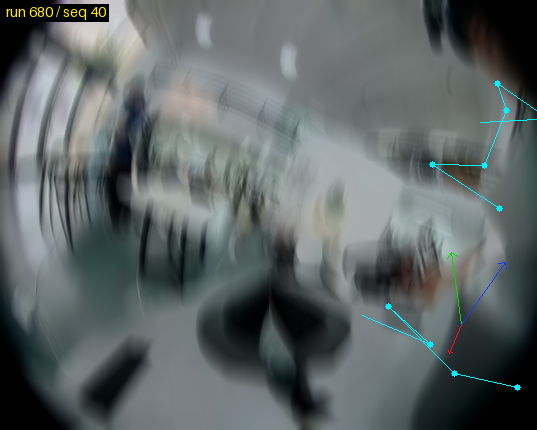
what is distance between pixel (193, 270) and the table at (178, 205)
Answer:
81 cm
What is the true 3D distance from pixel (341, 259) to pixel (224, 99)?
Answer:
577 cm
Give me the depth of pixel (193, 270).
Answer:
114 cm
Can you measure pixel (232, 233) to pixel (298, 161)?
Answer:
327 cm
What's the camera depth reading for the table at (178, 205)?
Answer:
71 cm
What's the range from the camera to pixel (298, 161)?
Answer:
408 cm
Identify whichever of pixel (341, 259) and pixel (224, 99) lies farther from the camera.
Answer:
pixel (224, 99)
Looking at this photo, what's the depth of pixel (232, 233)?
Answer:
231 cm
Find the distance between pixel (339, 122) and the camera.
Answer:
476 cm
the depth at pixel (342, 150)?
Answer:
248 cm
